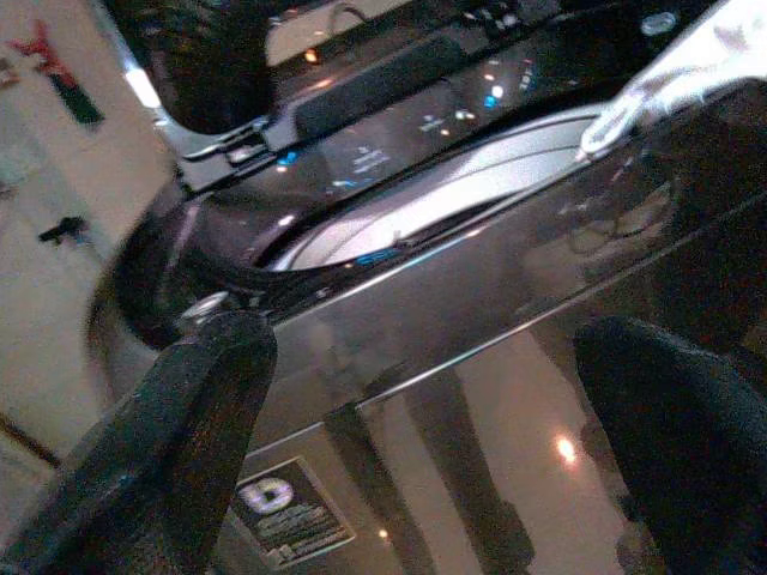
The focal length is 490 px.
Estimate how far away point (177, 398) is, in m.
0.07
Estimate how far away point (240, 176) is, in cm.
53.8
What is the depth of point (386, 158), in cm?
58.1
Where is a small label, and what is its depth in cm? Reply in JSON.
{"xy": [294, 521], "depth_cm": 23.4}
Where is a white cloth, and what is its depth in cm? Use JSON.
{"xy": [720, 50], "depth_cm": 23.7}
